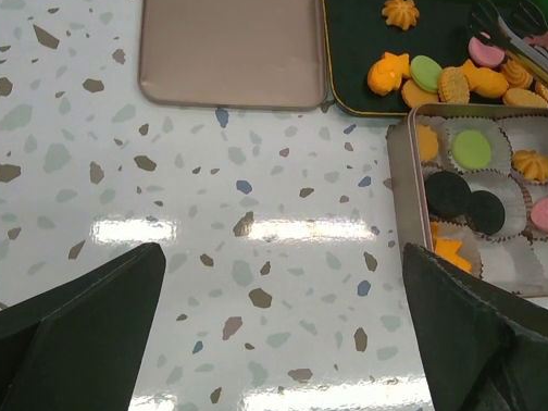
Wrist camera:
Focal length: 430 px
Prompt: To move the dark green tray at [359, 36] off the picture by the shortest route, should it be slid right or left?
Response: right

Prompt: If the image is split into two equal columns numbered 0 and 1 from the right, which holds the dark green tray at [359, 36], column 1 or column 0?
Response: column 0

